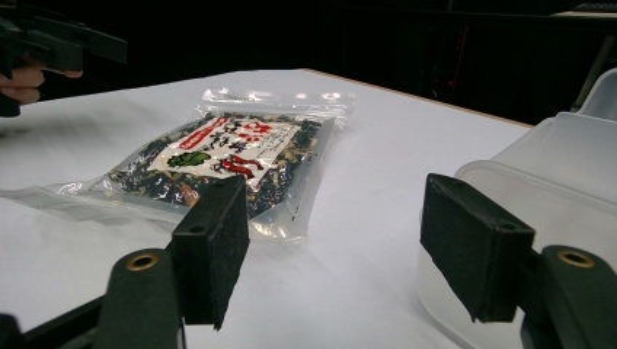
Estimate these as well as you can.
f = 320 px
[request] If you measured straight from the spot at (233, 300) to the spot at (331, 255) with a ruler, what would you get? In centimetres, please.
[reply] ~6.3 cm.
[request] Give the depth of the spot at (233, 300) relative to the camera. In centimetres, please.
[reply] ~16.6 cm.
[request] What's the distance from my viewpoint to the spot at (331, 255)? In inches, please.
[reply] ~7.7 in.
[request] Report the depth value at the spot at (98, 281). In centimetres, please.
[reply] ~17.5 cm.
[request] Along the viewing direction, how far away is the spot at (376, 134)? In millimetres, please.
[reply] ~358 mm.
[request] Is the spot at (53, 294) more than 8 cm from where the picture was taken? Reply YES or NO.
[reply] YES.
